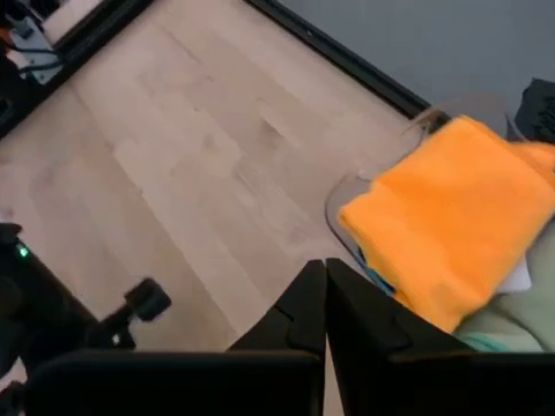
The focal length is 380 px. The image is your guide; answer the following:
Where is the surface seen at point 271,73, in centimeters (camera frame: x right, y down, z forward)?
(-0.8, -18.4, 51.6)

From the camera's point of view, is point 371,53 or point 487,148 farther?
point 371,53

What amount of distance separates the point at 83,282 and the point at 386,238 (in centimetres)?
39.7

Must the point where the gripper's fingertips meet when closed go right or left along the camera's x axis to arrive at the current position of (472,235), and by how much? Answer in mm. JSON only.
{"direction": "right", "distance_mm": 131}

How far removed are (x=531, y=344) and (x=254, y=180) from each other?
1.048ft

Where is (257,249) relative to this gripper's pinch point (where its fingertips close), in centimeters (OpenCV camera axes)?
(-3.5, 2.7, 32.0)

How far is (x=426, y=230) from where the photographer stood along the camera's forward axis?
285 mm

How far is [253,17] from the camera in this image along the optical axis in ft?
1.857

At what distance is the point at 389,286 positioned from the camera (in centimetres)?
29.6

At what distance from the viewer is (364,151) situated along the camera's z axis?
1.411 feet

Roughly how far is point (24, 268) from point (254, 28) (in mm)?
438

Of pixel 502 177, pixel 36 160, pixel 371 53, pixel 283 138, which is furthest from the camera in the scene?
pixel 36 160

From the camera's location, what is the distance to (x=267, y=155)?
1.539 ft

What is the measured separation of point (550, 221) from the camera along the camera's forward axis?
0.867 ft

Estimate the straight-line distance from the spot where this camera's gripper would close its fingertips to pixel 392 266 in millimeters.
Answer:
183

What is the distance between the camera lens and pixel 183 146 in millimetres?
518

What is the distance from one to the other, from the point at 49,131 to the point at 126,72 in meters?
0.160

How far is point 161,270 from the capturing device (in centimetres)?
45.7

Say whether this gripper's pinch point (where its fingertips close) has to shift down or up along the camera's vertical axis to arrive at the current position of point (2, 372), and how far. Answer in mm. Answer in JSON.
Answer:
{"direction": "down", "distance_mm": 88}

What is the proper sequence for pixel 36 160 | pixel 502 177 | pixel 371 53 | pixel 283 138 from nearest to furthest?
pixel 502 177 → pixel 283 138 → pixel 371 53 → pixel 36 160

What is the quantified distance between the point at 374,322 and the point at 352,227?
0.749 ft

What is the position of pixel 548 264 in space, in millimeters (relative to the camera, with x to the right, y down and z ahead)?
(186, 38, 252)

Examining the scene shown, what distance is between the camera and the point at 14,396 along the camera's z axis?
316mm

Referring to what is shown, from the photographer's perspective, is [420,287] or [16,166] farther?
[16,166]

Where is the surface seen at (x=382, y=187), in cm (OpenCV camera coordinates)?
(8.7, -1.7, 31.2)

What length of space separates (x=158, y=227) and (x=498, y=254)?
1.241 ft

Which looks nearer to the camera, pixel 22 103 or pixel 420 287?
pixel 420 287
